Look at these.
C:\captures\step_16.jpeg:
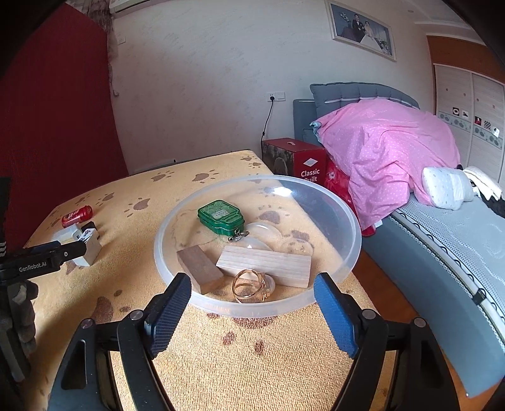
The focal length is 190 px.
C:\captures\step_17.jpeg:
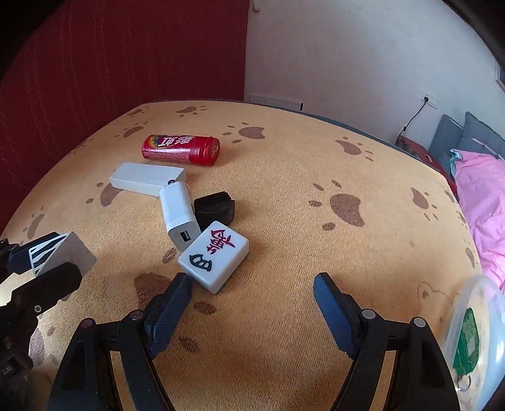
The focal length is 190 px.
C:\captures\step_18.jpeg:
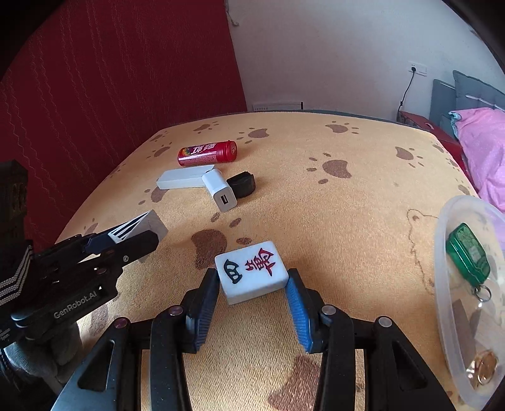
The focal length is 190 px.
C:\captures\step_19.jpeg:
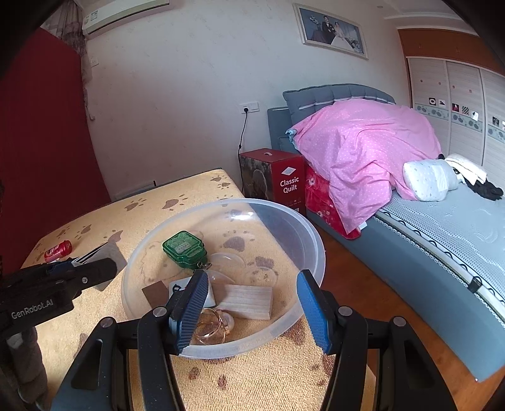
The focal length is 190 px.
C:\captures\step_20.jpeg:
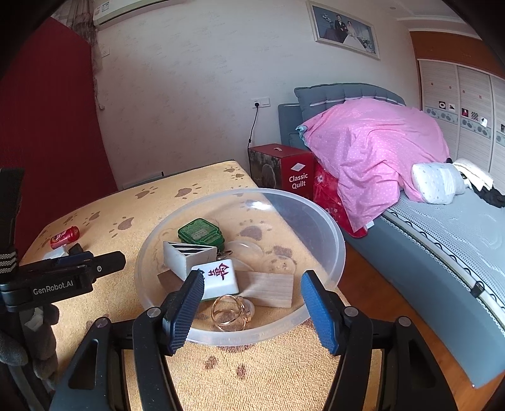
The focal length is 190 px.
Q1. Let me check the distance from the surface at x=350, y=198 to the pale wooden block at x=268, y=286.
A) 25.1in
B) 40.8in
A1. B

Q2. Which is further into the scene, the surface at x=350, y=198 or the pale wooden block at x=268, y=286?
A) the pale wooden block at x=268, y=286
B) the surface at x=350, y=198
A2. B

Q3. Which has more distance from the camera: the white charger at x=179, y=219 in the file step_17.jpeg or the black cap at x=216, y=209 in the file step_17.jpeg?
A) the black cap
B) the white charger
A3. A

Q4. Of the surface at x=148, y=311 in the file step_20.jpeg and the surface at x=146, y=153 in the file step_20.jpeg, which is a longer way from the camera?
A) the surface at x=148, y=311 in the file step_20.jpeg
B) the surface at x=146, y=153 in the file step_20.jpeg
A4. B

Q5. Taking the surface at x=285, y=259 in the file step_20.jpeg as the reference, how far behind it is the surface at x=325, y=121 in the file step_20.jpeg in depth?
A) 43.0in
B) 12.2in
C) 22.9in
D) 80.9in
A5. A

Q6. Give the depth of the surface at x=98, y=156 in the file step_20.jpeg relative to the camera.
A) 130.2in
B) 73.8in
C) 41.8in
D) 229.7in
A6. C

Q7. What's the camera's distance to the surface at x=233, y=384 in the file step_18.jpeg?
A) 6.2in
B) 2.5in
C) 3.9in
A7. C

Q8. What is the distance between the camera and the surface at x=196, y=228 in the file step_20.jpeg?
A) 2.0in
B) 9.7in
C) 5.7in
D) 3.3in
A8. B

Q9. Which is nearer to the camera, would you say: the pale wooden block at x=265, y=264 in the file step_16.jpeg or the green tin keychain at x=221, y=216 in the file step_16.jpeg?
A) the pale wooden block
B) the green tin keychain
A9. A

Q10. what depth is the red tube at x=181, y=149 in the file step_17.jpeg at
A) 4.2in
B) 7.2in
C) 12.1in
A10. B

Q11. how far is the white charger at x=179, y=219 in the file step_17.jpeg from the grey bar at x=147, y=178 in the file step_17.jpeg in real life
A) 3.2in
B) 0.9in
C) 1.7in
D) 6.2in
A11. A

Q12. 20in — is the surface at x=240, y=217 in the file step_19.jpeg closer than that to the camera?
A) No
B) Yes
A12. B

